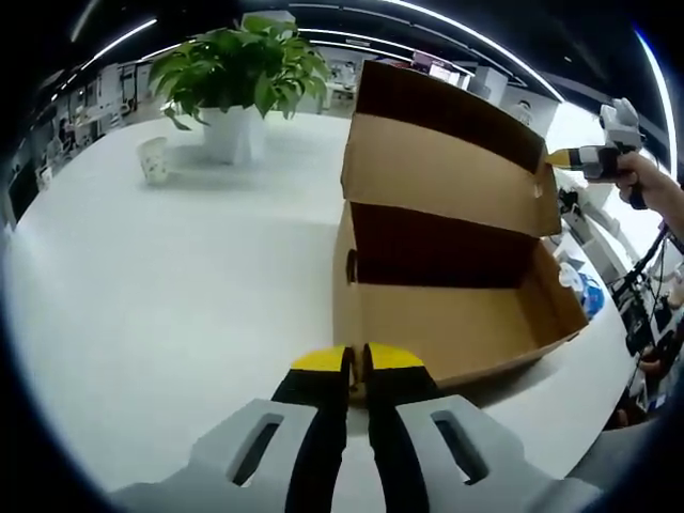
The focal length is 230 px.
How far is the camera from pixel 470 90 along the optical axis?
2449 mm

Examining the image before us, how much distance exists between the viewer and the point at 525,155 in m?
0.240

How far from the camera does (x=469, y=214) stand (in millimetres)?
223

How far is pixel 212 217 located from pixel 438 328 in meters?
0.324

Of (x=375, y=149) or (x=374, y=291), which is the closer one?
(x=375, y=149)

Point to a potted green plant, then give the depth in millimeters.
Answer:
(241, 75), 255 millimeters

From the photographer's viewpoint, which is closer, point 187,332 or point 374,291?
point 187,332

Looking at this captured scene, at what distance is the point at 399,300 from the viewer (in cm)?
23.3

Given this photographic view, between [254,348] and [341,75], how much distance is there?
6.192 meters

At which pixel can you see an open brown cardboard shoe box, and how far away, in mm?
(460, 321), 225 mm

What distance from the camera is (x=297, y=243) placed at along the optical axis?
278 millimetres

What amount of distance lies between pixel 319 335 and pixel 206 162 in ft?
1.432

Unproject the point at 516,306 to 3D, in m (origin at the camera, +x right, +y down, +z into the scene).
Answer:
(0.239, 0.083, 0.257)

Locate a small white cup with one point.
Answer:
(156, 161)

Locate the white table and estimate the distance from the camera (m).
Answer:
[161, 299], 0.176 m

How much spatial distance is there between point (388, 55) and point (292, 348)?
6776 millimetres

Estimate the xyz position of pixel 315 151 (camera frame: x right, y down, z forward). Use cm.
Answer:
(-8.6, -23.5, 50.6)

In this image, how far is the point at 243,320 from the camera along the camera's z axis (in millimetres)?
191

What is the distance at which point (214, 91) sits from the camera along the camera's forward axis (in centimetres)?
25.5

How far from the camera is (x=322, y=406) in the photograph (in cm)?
6.2

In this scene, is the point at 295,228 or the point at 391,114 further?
the point at 295,228
